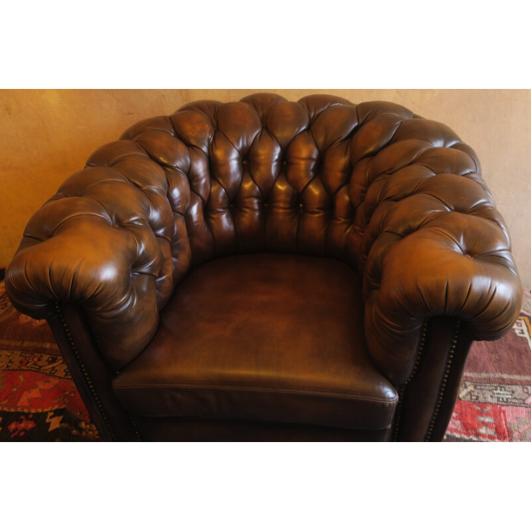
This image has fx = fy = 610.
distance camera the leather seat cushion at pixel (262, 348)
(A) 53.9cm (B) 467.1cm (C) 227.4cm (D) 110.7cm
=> (D) 110.7cm
